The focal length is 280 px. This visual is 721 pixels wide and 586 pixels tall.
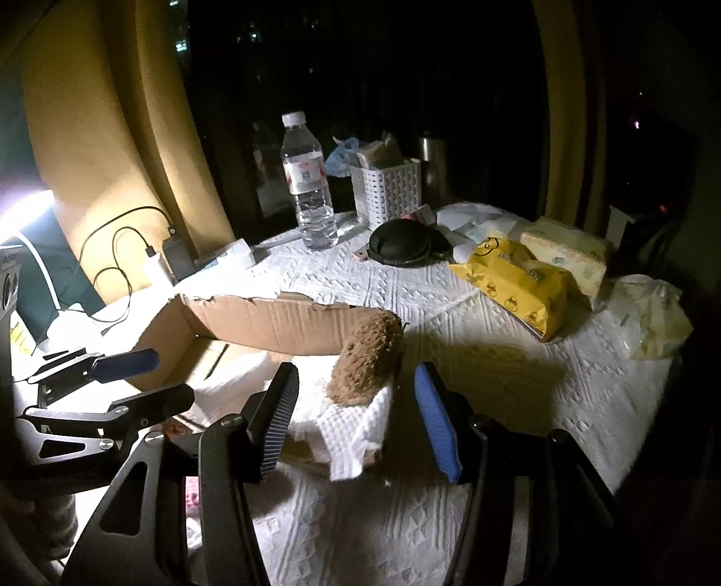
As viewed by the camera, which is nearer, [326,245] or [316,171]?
[316,171]

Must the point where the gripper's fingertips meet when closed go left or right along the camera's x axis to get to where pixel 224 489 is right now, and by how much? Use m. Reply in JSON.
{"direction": "left", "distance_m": 0.033}

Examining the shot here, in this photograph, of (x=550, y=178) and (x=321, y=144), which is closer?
(x=321, y=144)

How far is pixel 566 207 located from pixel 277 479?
82.7 cm

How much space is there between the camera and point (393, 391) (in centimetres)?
16.1

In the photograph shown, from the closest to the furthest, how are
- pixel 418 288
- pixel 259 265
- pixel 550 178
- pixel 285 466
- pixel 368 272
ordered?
pixel 285 466
pixel 418 288
pixel 368 272
pixel 259 265
pixel 550 178

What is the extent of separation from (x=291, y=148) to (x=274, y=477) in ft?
1.299

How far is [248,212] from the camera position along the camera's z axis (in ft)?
1.625

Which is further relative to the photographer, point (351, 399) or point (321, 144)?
point (321, 144)

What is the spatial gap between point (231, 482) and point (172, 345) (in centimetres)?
29.1

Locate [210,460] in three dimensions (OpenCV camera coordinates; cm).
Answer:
(-3.9, 4.4, 5.7)

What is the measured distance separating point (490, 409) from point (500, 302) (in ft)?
0.407

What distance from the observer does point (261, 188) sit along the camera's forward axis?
50.3cm

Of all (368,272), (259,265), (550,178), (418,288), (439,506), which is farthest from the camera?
(550,178)

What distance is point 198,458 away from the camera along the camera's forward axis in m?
0.063

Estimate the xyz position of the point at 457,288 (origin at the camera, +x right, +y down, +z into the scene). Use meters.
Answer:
(0.126, -0.008, 0.334)

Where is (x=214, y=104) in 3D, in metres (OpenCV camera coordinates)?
(-0.241, -0.321, 0.342)

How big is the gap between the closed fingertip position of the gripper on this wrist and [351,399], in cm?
5.1

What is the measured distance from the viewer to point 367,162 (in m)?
0.399

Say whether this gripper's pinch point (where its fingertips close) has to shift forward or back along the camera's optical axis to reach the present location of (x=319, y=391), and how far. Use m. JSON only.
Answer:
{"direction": "forward", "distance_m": 0.069}

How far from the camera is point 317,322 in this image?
0.245 meters

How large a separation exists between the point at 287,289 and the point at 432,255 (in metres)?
0.212

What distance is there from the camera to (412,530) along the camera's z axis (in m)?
0.141

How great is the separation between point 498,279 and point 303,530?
11.64 inches

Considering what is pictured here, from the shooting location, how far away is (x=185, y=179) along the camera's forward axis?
337 millimetres

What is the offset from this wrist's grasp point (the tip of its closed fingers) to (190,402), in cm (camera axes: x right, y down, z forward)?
(-9.9, 2.6, 0.3)

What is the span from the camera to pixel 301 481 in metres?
0.179
